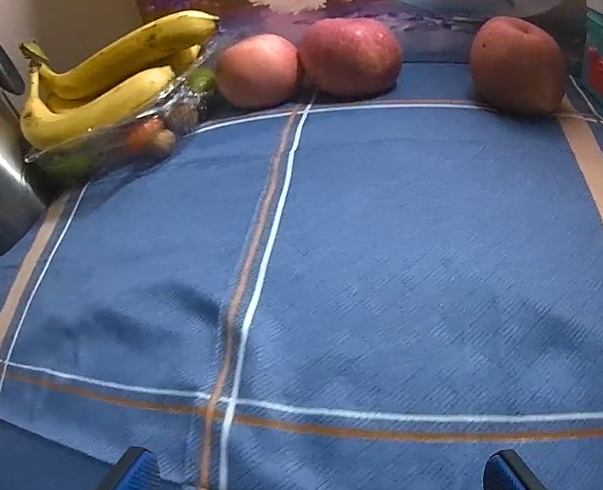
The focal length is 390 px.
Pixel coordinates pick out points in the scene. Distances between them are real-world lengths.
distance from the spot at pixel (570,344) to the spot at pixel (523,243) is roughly 5.9 cm
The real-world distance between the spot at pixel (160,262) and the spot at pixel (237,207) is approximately 5.9 cm.
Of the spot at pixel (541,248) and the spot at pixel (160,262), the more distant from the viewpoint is the spot at pixel (160,262).
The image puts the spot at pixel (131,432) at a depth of 16.7 cm.
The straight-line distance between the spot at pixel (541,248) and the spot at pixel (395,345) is 9.5 cm.
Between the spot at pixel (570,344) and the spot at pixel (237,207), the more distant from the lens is the spot at pixel (237,207).
